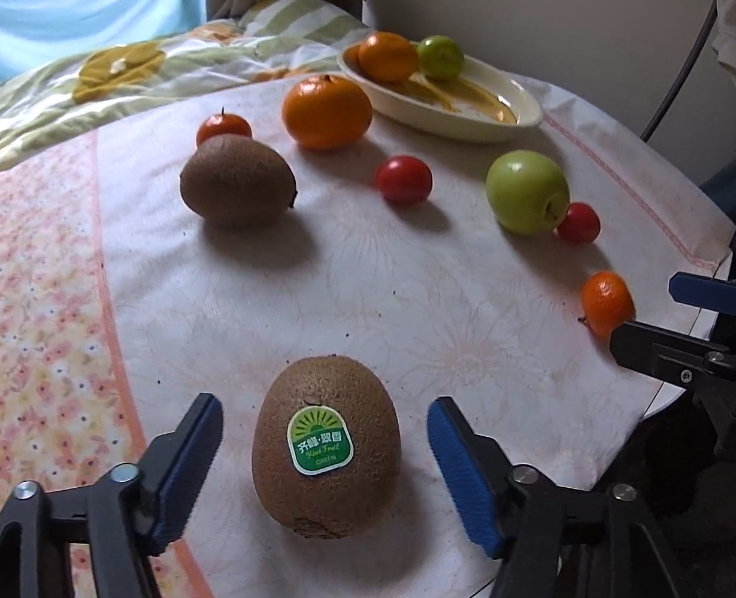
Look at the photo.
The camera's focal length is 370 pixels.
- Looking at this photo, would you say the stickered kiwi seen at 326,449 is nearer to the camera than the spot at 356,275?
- yes
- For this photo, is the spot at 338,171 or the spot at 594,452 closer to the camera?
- the spot at 594,452
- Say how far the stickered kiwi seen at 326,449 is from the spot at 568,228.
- 21.2 cm
